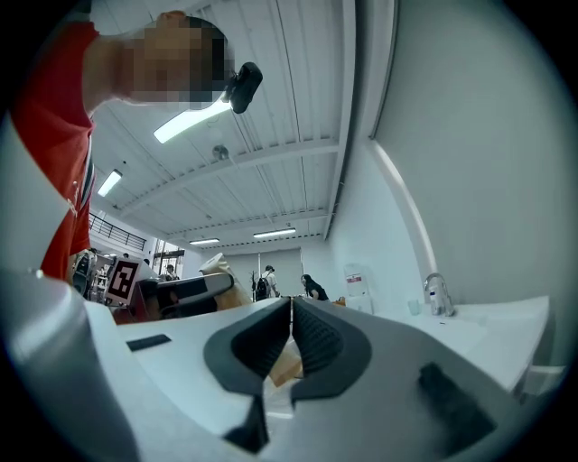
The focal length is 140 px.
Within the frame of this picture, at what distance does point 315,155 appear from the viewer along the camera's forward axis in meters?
1.96

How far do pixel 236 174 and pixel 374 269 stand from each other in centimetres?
254.3

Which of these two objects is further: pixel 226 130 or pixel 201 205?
pixel 201 205

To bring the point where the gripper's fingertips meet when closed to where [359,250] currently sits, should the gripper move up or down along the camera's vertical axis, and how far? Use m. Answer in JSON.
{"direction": "down", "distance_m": 0.248}

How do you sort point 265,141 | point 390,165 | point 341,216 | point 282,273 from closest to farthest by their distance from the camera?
point 390,165
point 265,141
point 341,216
point 282,273

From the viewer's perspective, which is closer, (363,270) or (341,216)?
(363,270)

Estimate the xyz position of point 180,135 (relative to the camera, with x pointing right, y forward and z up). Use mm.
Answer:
(-1500, 1318, 1292)

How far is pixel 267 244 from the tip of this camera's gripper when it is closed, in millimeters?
4811

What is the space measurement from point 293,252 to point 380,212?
3.67m

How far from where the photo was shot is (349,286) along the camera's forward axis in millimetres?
1738

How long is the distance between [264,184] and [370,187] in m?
1.83

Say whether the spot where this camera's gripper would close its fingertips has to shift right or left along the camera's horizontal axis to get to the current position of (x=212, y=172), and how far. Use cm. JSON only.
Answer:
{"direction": "left", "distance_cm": 117.2}

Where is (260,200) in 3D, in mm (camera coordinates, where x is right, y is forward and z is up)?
(-670, 2936, 667)

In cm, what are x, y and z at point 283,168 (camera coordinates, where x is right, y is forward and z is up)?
(-13.0, 216.0, 104.9)

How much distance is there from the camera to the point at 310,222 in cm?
399.6

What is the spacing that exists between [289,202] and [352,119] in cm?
206.3

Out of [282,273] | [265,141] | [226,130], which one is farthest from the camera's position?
[282,273]

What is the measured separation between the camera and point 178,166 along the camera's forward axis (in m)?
1.76

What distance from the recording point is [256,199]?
2.89 m

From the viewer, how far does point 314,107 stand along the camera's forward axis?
1281mm

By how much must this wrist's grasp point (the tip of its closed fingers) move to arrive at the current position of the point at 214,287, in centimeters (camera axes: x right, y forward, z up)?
(-9.0, 4.6, -1.9)

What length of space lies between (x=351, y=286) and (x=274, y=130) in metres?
2.35

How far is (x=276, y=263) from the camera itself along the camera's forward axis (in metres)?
4.64

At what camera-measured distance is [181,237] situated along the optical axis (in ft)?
12.65

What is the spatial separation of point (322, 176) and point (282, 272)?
337.6 centimetres

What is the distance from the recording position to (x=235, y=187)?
8.068 ft
